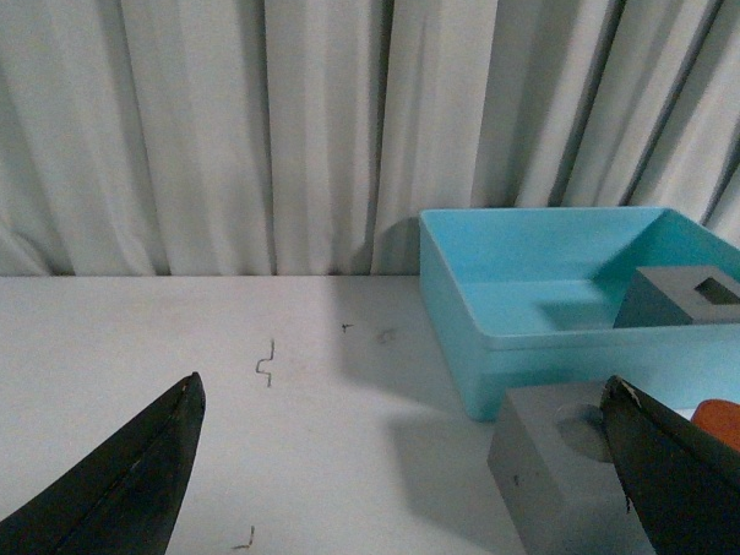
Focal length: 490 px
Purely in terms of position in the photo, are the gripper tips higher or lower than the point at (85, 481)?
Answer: The gripper tips are higher in the photo.
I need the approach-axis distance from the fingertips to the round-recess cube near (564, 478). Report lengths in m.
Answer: Approximately 0.108 m.
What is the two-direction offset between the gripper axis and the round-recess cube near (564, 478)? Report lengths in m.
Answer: The alignment correction needed for the round-recess cube near (564, 478) in the end effector's frame is 0.117 m to the right and 0.172 m down.
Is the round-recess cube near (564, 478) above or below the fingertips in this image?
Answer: The round-recess cube near (564, 478) appears below the fingertips in the image.
